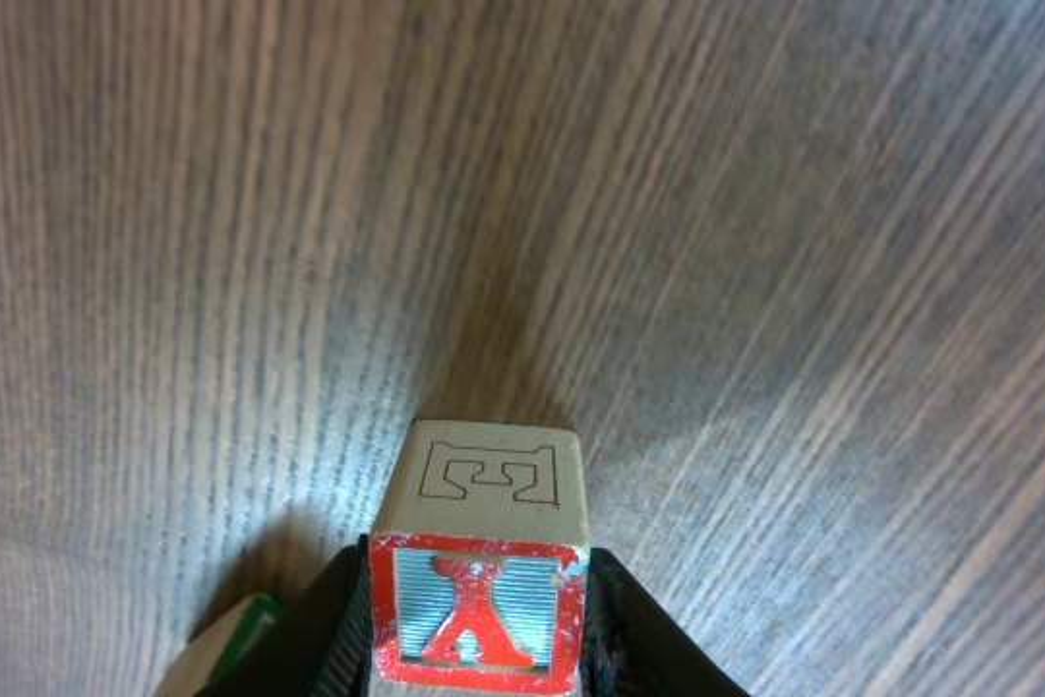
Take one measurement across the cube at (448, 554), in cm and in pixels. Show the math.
Actual size ≈ 3.0 cm
Endpoints: (369, 549), (588, 564)
Size in the image = √((588 − 369)² + (564 − 549)²) = 220 px
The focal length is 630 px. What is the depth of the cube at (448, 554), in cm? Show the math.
Distance = focal length × actual size / size in the image = 630 × 3.0 / 220 = 8.6 cm
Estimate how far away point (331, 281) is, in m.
0.103
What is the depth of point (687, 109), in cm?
8.7
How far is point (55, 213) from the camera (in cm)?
10.4
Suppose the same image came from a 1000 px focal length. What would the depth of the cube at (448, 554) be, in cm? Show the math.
Distance = focal length × actual size / size in the image = 1000 × 3.0 / 220 = 13.6 cm
